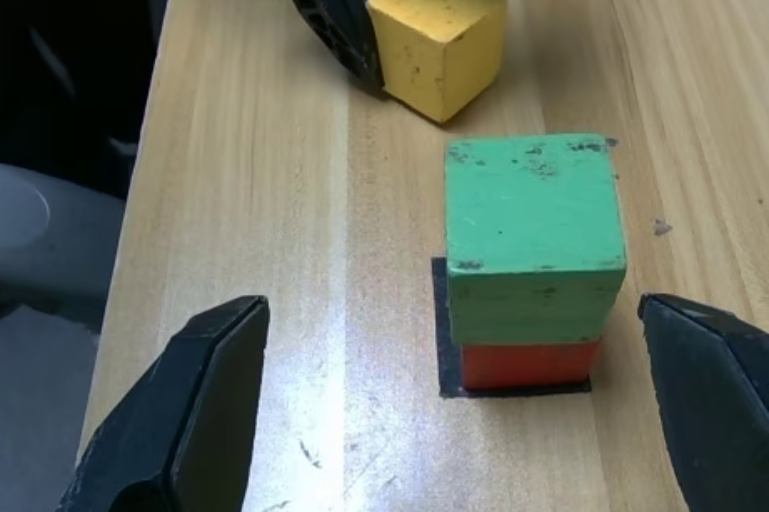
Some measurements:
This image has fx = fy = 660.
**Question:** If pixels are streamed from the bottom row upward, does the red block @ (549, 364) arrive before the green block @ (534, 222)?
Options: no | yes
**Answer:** yes

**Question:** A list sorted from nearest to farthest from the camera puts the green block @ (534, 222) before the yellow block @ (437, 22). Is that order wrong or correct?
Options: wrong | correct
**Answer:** correct

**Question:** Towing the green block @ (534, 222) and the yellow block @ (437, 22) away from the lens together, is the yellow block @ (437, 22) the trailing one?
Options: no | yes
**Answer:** no

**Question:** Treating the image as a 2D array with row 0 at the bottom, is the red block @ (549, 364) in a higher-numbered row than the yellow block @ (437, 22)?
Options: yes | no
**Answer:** no

